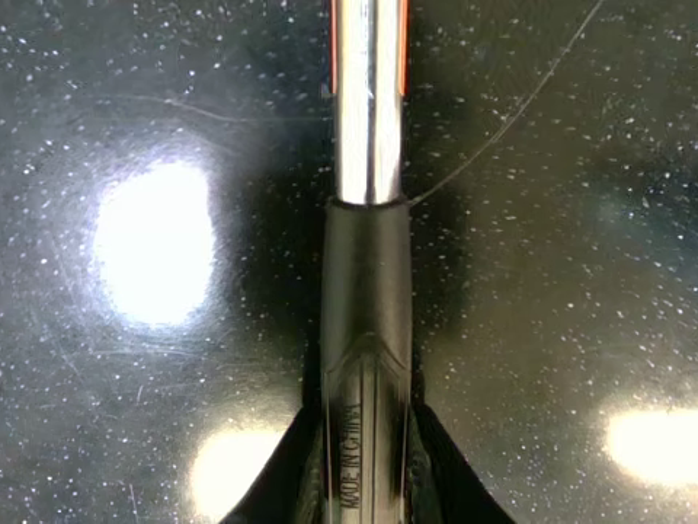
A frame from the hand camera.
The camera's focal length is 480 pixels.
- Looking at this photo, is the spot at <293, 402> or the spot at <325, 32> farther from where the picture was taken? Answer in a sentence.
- I'd go with the spot at <293, 402>.
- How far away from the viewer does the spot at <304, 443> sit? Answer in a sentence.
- That's 3.1 in.
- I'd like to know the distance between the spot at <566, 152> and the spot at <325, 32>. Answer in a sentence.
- They're about 1.7 in apart.
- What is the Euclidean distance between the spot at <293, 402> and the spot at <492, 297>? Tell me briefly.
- Straight line: 1.7 in.
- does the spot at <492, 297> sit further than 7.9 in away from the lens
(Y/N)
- N
